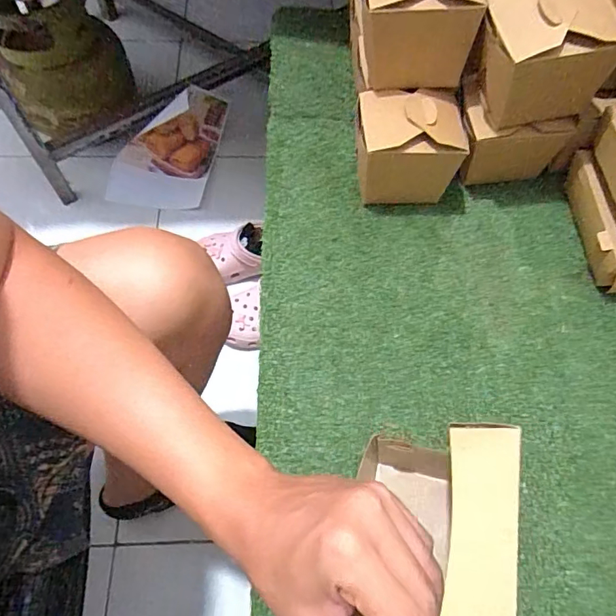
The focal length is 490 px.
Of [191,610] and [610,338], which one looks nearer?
[610,338]

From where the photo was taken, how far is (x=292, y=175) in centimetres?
54.8

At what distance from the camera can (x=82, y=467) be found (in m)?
0.45

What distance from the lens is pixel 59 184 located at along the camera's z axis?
1048mm

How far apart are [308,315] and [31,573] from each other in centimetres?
34.6

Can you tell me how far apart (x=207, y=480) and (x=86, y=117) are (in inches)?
36.67

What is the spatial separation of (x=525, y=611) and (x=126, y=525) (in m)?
0.61

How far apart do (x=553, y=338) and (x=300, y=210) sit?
0.938 ft

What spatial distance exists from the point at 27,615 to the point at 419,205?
55.2 centimetres

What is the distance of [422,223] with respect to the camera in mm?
524

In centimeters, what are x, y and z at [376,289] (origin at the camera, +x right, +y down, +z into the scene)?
(6.8, -1.8, 48.5)

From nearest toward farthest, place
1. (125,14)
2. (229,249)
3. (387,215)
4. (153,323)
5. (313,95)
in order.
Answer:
(153,323), (387,215), (313,95), (229,249), (125,14)

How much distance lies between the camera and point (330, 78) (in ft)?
2.04

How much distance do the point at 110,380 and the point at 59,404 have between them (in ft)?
0.12

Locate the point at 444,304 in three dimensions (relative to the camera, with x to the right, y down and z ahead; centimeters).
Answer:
(13.5, -0.3, 47.9)

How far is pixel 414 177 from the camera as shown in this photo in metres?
0.51

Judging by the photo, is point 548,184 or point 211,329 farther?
point 548,184

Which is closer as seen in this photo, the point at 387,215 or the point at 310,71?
the point at 387,215

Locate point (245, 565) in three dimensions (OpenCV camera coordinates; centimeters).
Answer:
(-3.6, 14.7, 27.2)

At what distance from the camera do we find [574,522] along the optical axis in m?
0.38

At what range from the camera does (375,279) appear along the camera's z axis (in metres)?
0.49

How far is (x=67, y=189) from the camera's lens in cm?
105.3

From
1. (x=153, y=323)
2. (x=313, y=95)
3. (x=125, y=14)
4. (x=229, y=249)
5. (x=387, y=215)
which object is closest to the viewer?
(x=153, y=323)
